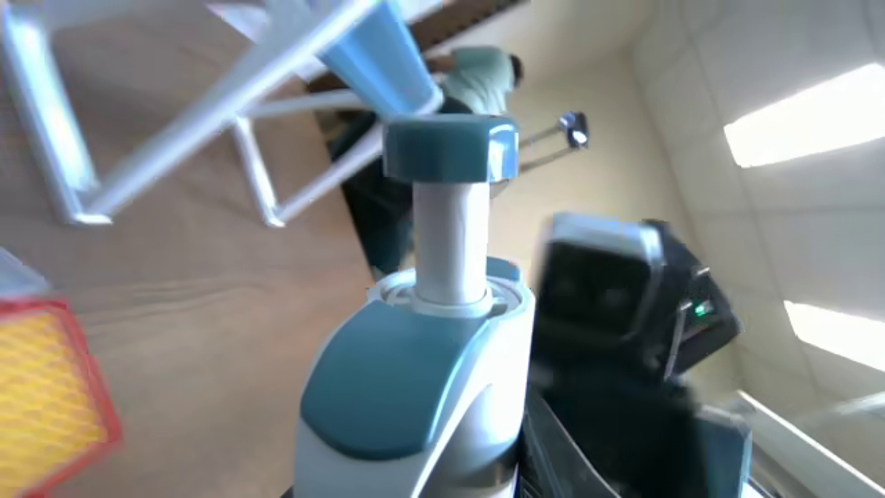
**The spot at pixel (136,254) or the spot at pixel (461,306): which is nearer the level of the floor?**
the spot at pixel (136,254)

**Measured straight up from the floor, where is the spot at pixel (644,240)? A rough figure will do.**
14 in

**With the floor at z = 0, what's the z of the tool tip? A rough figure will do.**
11 in

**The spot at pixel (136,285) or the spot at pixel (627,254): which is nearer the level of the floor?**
the spot at pixel (136,285)

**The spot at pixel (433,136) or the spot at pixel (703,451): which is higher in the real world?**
the spot at pixel (703,451)

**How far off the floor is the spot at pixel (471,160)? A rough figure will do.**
12 in

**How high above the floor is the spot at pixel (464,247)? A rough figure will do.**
11 in

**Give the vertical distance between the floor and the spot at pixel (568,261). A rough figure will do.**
12 in

